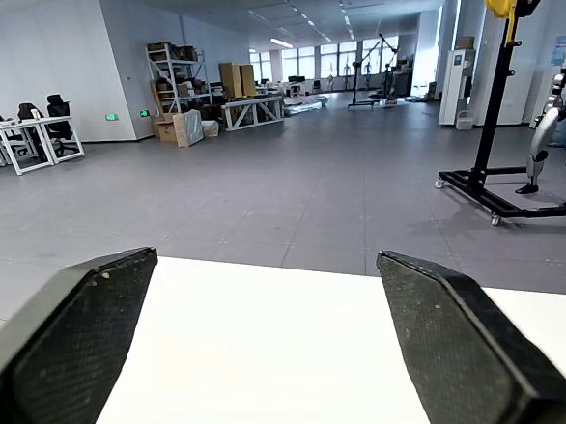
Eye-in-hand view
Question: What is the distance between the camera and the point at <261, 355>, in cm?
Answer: around 31.5 centimetres

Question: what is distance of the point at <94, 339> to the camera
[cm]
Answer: around 6.5 centimetres

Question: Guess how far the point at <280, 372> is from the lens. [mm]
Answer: around 294 millimetres

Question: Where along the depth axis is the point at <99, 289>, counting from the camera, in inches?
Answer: around 2.6 inches

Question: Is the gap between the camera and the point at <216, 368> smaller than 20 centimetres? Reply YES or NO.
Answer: NO

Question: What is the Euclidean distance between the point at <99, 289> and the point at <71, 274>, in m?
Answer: around 0.007 metres

